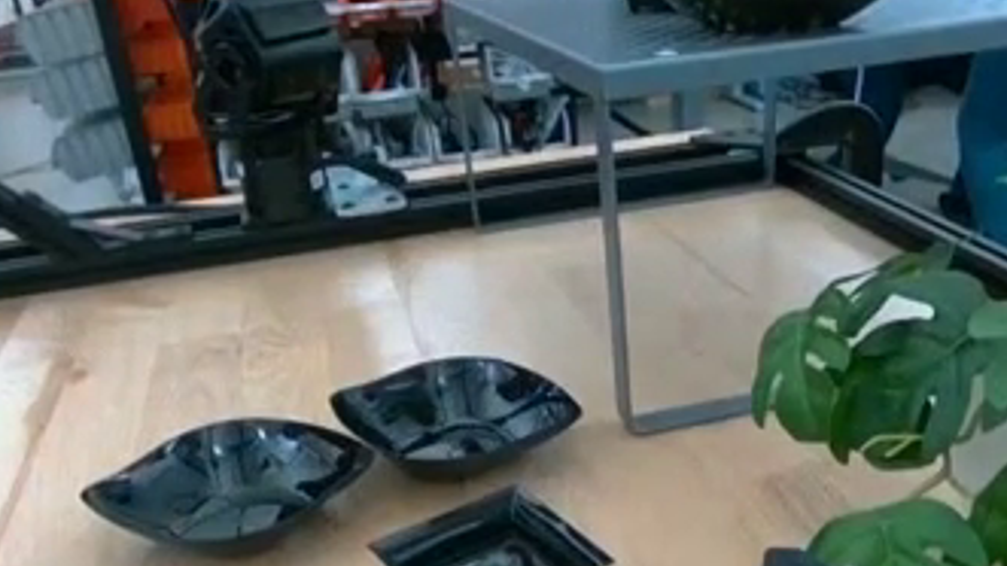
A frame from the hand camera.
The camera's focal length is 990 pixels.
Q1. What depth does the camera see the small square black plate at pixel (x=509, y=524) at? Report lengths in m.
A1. About 0.358 metres

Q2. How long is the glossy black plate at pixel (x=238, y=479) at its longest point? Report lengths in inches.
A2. About 3.8 inches

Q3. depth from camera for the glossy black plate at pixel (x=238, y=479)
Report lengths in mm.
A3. About 381 millimetres

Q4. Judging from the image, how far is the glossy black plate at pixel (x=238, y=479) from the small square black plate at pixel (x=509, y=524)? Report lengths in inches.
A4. About 4.3 inches

